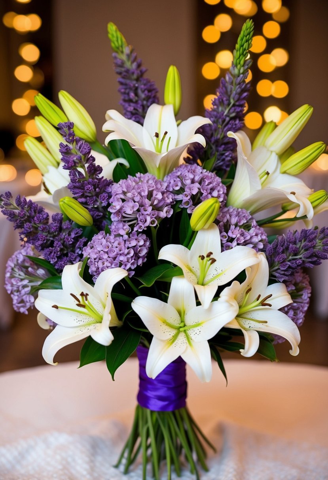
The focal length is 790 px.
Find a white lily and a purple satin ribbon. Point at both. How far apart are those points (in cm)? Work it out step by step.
White lily: pixel (156, 136), depth ≈ 108.8 cm
Purple satin ribbon: pixel (162, 385), depth ≈ 114.3 cm
Difference in the image plane ≈ 35.2 cm
Depth difference = 114.3 − 108.8 = 5.5 cm
Straight-line distance = √(difference in the image plane² + depth difference²) = √(35.2² + 5.5²) = 35.6 cm
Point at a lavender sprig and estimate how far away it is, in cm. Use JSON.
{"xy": [226, 108], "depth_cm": 113.0}
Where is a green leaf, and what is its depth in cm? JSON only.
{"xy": [121, 347], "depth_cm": 103.2}
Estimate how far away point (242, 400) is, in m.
1.439
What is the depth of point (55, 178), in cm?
114.7
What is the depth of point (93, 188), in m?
1.034
